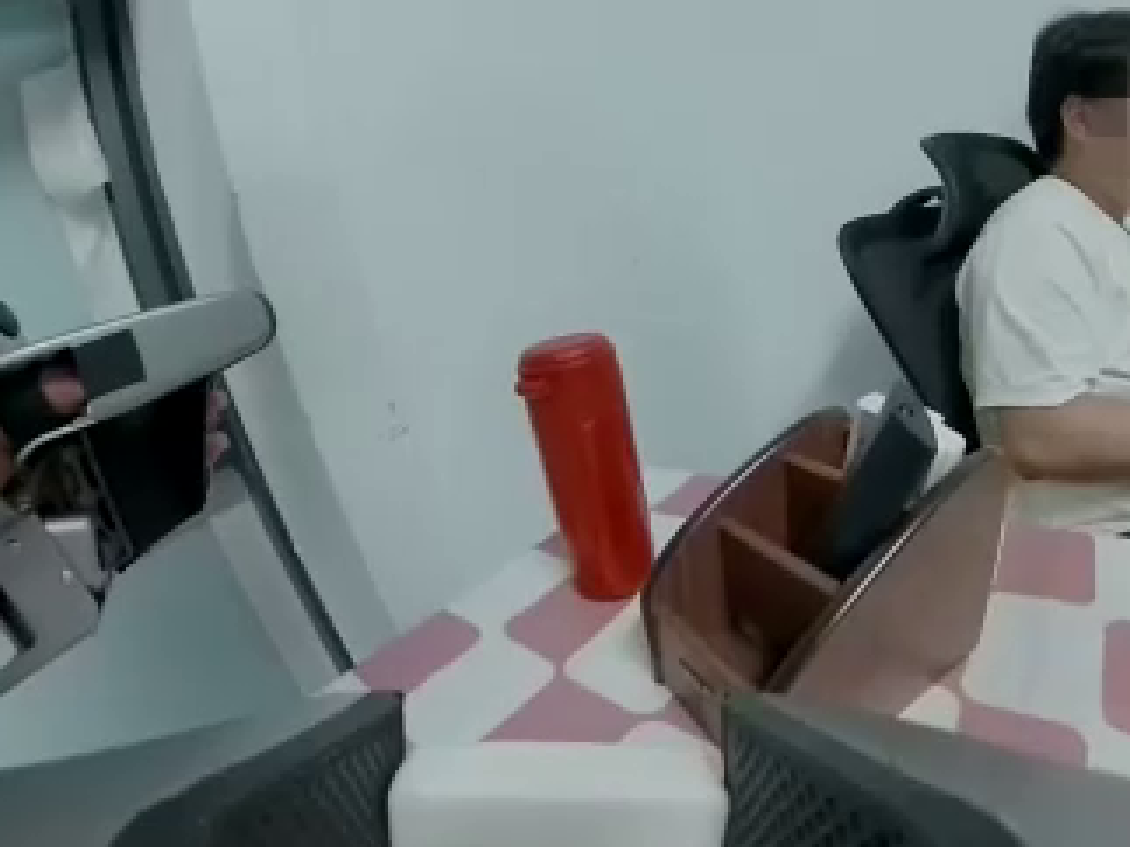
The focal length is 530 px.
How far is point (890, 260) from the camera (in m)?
0.639
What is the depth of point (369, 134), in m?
0.536
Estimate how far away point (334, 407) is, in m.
0.501
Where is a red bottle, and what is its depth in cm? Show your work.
Location: (578, 467)
Edges: (549, 479), (637, 457)
Size in the image = sqrt((637 - 549)^2 + (479 - 457)^2) = 91 px
Real size ≈ 5.8 cm
Depth = focal length * real size / size in the image = 530 * 5.8 / 91 = 33.8 cm
